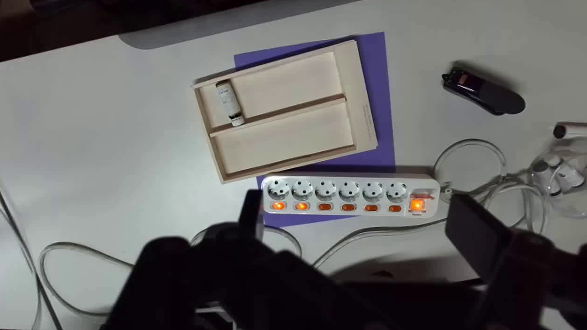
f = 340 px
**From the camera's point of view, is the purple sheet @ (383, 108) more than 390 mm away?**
yes

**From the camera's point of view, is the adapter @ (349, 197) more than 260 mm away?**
yes

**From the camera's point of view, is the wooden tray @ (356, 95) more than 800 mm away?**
no

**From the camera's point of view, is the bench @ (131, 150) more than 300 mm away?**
yes

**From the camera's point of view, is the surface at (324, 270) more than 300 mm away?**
yes

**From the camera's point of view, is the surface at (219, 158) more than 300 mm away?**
yes

